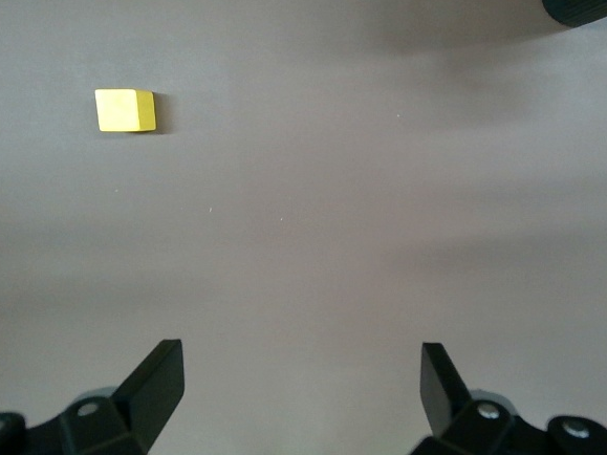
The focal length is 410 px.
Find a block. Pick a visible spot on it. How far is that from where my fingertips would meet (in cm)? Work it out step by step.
Where the fingertips would meet: at (306, 352), depth ≈ 16.4 cm
Block: at (126, 109), depth ≈ 48.0 cm
Forward = object depth - fingertip depth = 48.0 - 16.4 = 31.6 cm
Right of the fingertips ≈ -23.5 cm
Down from the fingertips ≈ -17.4 cm
Straight-line distance = √(forward² + right² + down²) = √(31.6² + (-23.5)² + (-17.4)²) = 43.1 cm
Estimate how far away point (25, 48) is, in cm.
51.4
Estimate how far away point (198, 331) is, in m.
0.591
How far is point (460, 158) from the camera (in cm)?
54.1
